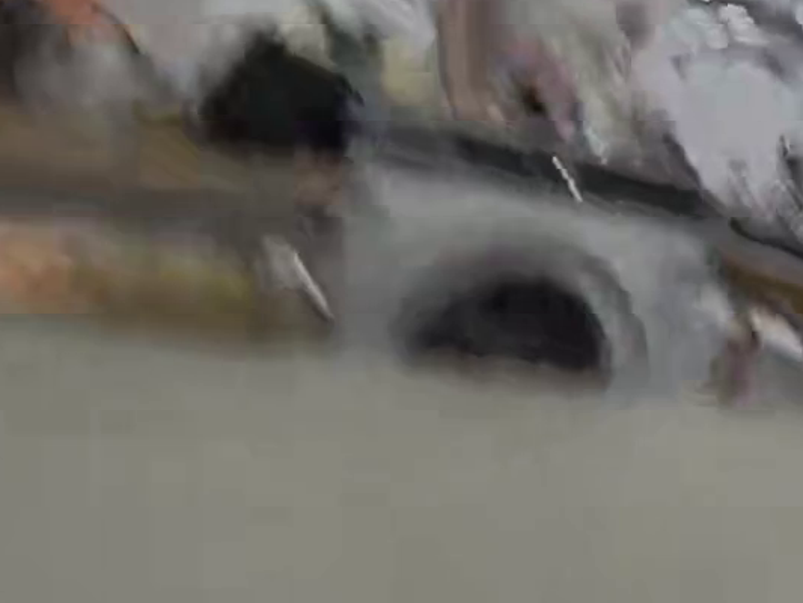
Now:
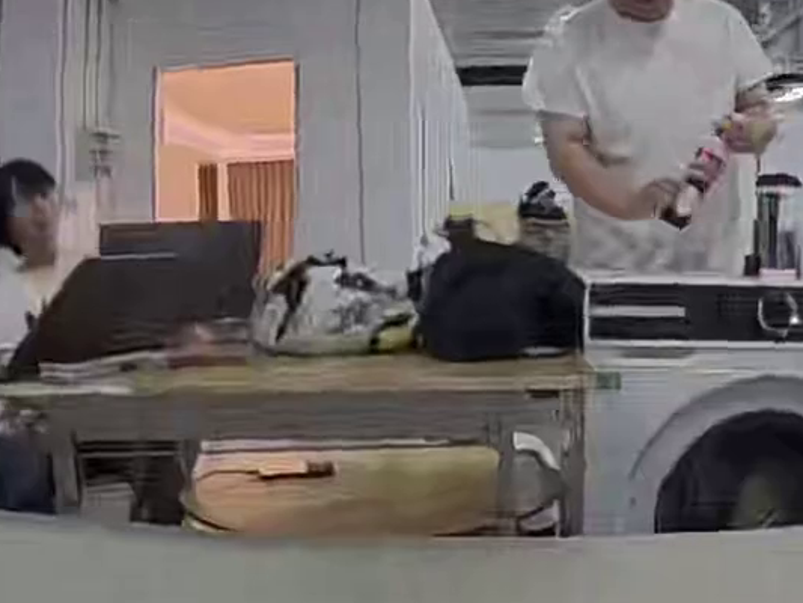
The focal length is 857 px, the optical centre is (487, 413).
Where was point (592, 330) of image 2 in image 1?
[372, 164]
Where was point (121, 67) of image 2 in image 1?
out of view
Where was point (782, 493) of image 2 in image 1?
[525, 347]
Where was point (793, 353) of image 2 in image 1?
[564, 222]
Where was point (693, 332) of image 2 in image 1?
[470, 185]
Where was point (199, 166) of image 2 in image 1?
out of view
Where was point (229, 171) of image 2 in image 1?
out of view
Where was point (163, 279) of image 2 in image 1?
out of view
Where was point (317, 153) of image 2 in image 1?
out of view
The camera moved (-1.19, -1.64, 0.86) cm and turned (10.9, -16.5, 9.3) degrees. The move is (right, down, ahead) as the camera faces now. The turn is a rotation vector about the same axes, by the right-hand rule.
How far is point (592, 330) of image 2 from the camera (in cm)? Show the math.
In image 1: (372, 164)
Lens distortion: too large to triangulate
Estimated depth ≈ 124.8 cm
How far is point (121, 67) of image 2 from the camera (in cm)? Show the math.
In image 1: out of view, so can't triangulate
Estimated depth ≈ 568.3 cm
